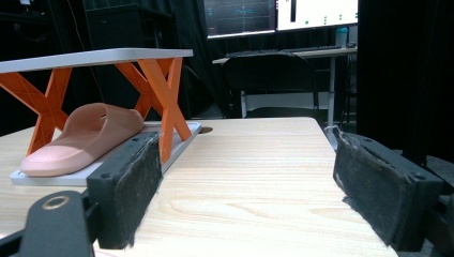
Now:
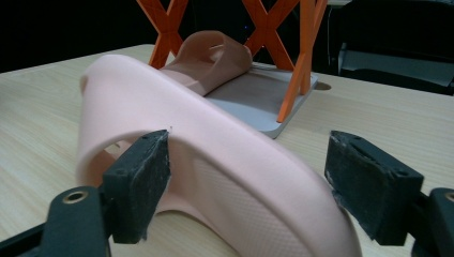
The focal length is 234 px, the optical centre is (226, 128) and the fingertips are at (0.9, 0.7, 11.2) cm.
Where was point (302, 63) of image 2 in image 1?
[167, 116]
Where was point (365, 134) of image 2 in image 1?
[235, 159]
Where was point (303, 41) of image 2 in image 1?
[162, 99]
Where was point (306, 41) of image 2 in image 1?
[165, 99]
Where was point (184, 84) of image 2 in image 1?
[63, 156]
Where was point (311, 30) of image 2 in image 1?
[167, 90]
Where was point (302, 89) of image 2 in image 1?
[181, 136]
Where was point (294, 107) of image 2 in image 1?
[175, 152]
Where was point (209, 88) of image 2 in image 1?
[97, 153]
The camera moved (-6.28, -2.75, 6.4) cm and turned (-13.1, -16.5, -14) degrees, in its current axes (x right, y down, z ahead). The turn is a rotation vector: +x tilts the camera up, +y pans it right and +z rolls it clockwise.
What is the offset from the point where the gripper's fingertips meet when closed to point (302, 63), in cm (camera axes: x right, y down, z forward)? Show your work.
Match in image 1: (167, 116)
Lens distortion: small
Corrected for the turn = (167, 116) rotated by (13.1, 16.5, 14) degrees = (246, 56)
Shift in x = 246 - 302 = -56 px
Pixels from centre = 246 - 226 = 20 px
Depth = (focal length * move right - pixels from centre * move ahead) / shift = (234 * (-6.28) - 20 * 6.4) / (-56) = (-1469.52 - 128) / (-56) = -1597.52 / (-56) = 28.5 cm
Right of the camera = (x - centre x) * depth / focal length = (302 - 226) * 28.5 / 234 = 9.3 cm
Down from the camera = (y - centre y) * depth / focal length = (63 - 128) * 28.5 / 234 = -7.9 cm
From the fingertips = (right, down, depth) - fingertips = (9.3, -7.9, 28.5) - (0.9, 0.7, 11.2) = (8.4, -8.6, 17.3) cm
Would the fingertips close on that exact spot? no
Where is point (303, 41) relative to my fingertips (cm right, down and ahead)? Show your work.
Match in image 1: (162, 99)
Lens distortion: small
Corrected for the turn = (162, 99) rotated by (13.1, 16.5, 14) degrees = (245, 37)
Shift in x = 245 - 303 = -58 px
Pixels from centre = 245 - 226 = 19 px
Depth = (focal length * move right - pixels from centre * move ahead) / shift = (234 * (-6.28) - 19 * 6.4) / (-58) = (-1469.52 - 121.6) / (-58) = -1591.12 / (-58) = 27.4 cm
Right of the camera = (x - centre x) * depth / focal length = (303 - 226) * 27.4 / 234 = 9.0 cm
Down from the camera = (y - centre y) * depth / focal length = (41 - 128) * 27.4 / 234 = -10.2 cm
From the fingertips = (right, down, depth) - fingertips = (9.0, -10.2, 27.4) - (0.9, 0.7, 11.2) = (8.1, -10.9, 16.2) cm
Would the fingertips close on that exact spot? no
